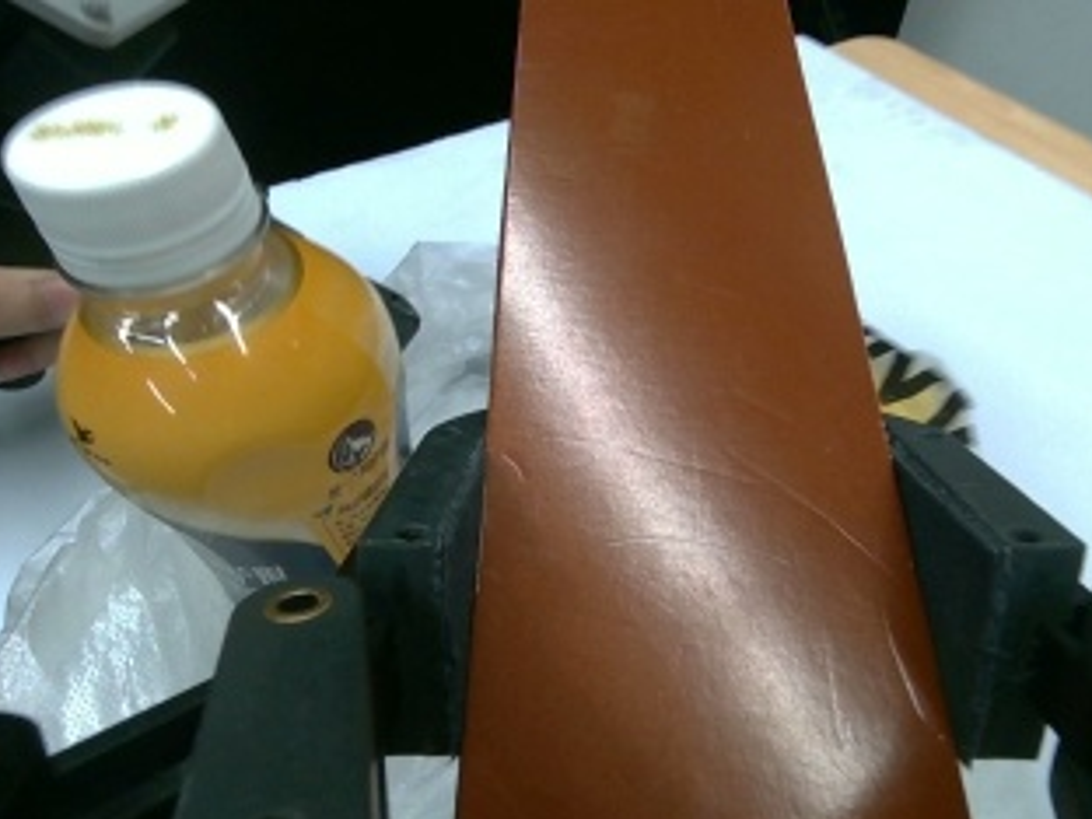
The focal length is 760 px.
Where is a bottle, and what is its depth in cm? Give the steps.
Position in the image: (225, 369)
Edge pixels: (72, 436), (302, 237)
Size in pixels = sqrt((302 - 72)^2 + (436 - 237)^2) = 304 px
True size ≈ 5.1 cm
Depth = focal length * true size / size in pixels = 760 * 5.1 / 304 = 12.7 cm
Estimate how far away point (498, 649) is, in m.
0.08
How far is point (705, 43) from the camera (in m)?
0.15
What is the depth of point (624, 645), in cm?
7.7
